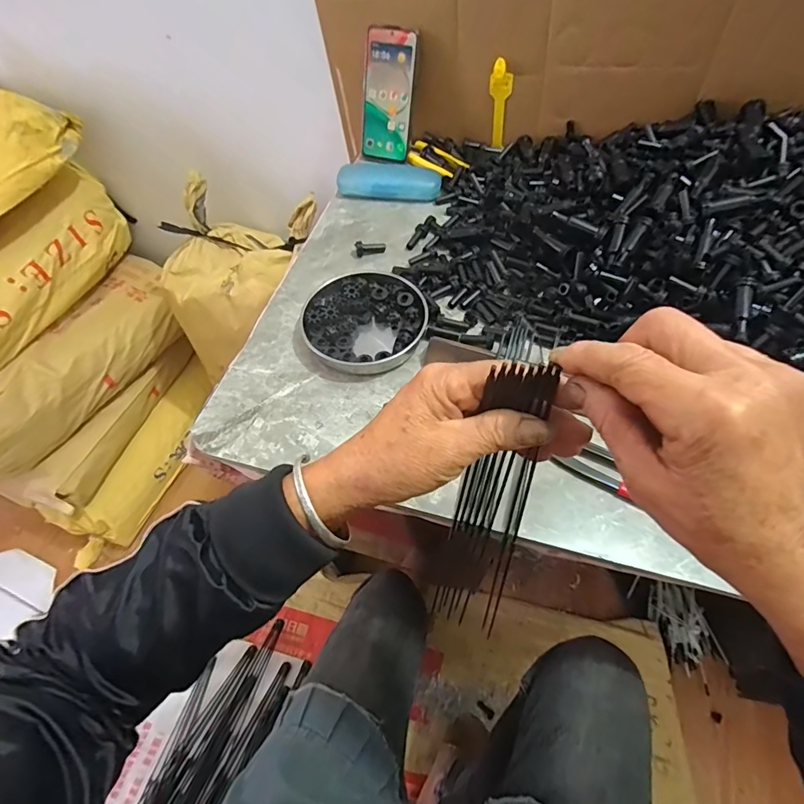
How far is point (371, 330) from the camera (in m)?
0.517
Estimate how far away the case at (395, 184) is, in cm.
66.9
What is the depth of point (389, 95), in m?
0.675
